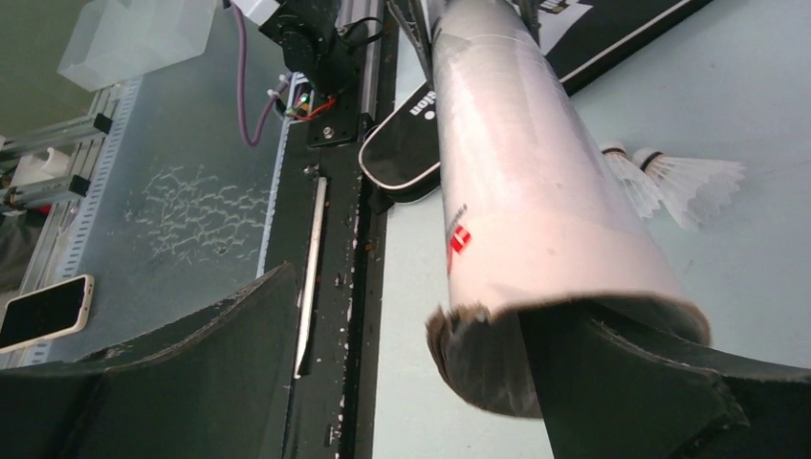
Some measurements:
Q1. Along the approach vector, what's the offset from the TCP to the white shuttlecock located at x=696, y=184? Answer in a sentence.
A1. The along-axis distance from the fingertips to the white shuttlecock located at x=696, y=184 works out to 14.4 centimeters.

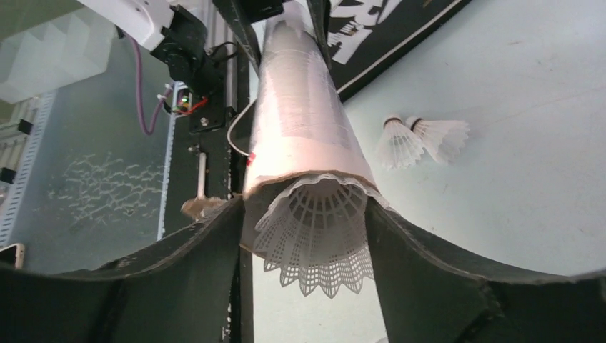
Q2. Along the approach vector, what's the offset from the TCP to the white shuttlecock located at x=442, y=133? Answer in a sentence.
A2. The along-axis distance from the fingertips to the white shuttlecock located at x=442, y=133 works out to 19.8 centimeters.

